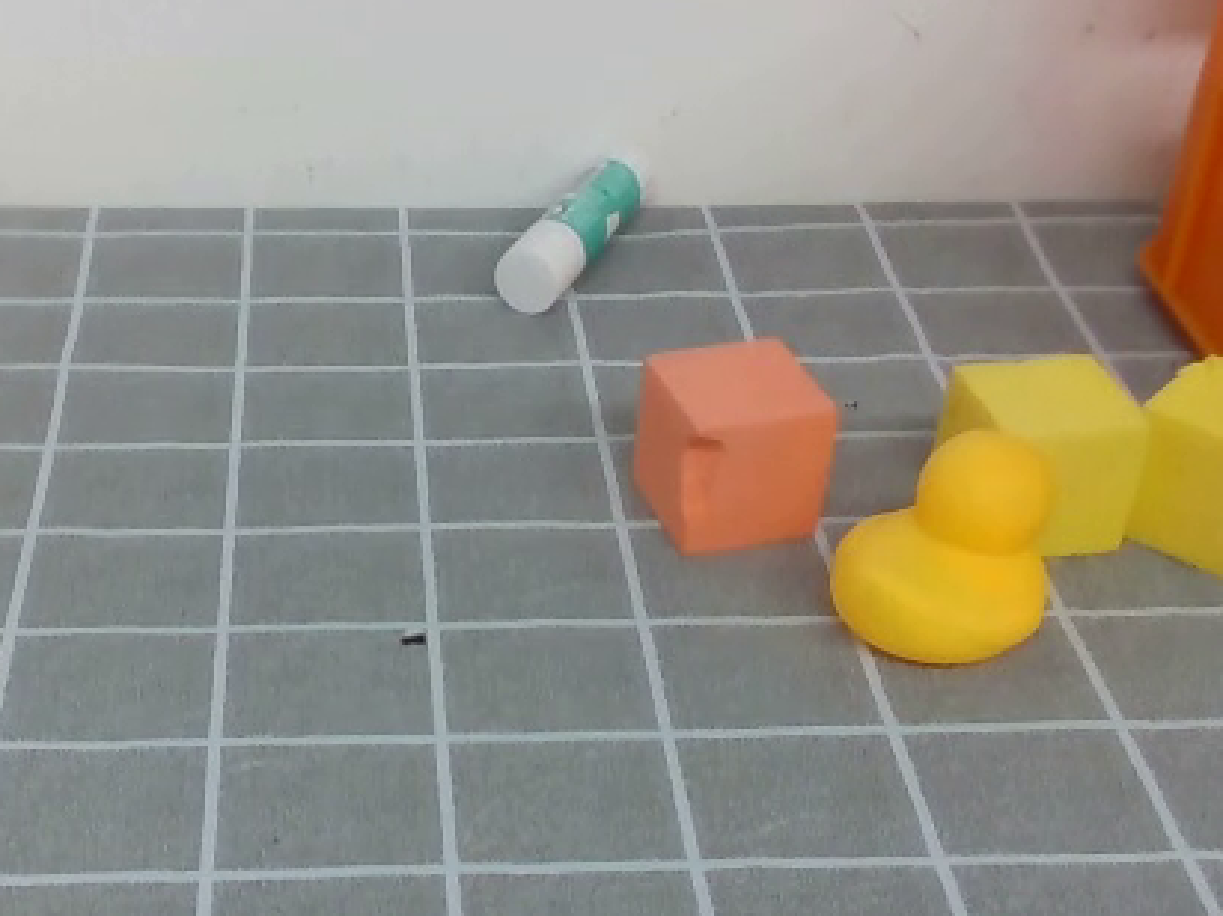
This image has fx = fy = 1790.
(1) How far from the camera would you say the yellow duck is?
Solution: I'd estimate 40.2 cm.
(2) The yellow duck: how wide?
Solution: Close to 4.1 cm.
